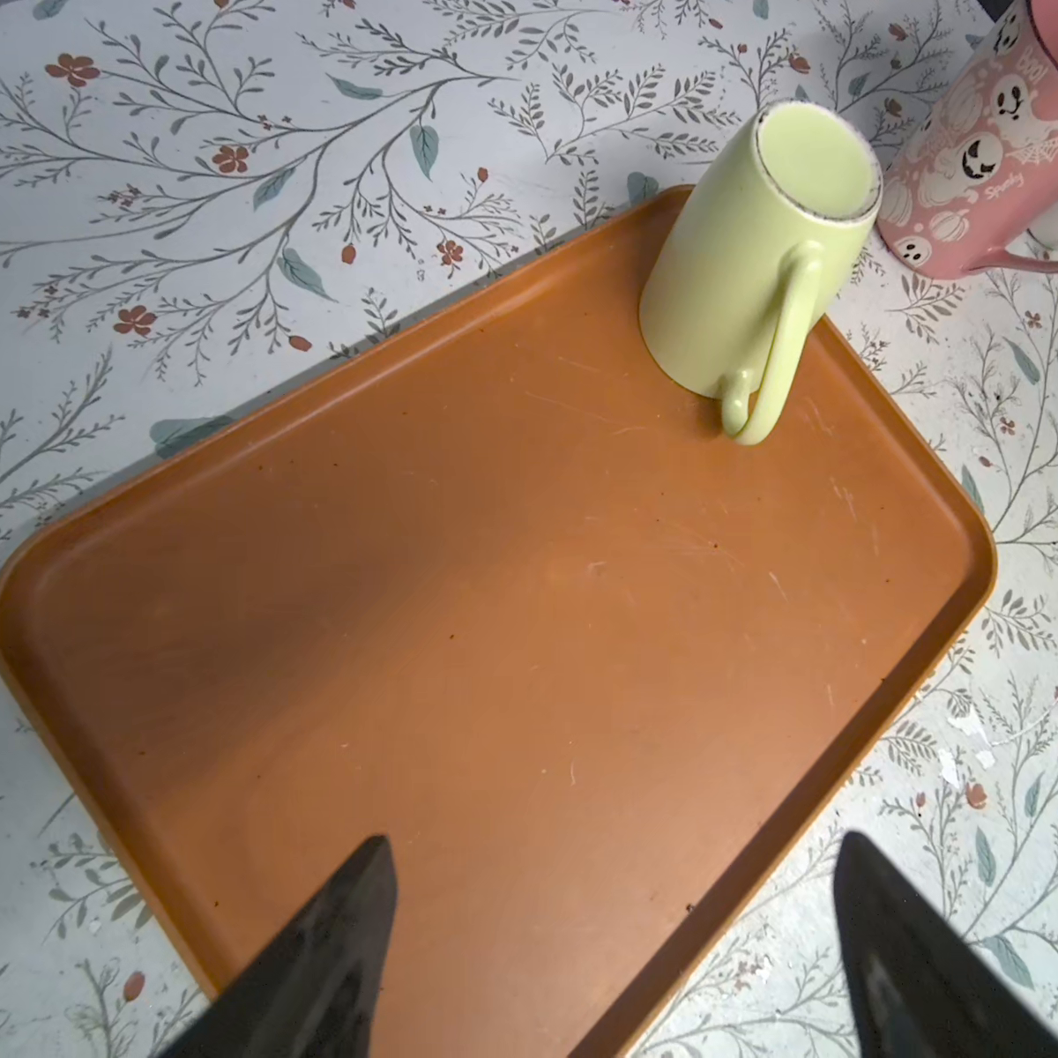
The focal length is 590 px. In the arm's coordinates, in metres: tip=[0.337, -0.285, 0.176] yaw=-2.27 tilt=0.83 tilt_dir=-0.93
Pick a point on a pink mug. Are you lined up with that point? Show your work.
Pink mug: at (1056, 93)
Spot straight below the gripper: (518, 795)
Gap right in the picture ≈ 0.219 m
Gap up in the picture ≈ 0.281 m
Picture right, in the arm's axes = (cos(yaw), sin(yaw)) = (cos(-2.27), sin(-2.27)) = (-0.644, -0.765)
Picture up, in the arm's axes = (-sin(yaw), cos(yaw)) = (0.765, -0.644)
Move = gap right × picture right + gap up × picture up = 0.219 × (-0.644, -0.765) + 0.281 × (0.765, -0.644) = (0.074, -0.348) m
Goal = tip + move = (0.337, -0.285) + (0.074, -0.348) = (0.411, -0.633) m
Length of the move = √(0.074² + (-0.348)²) = 0.356 m
Lined up (within 0.02 m)? 0.356 ≥ 0.02, so no
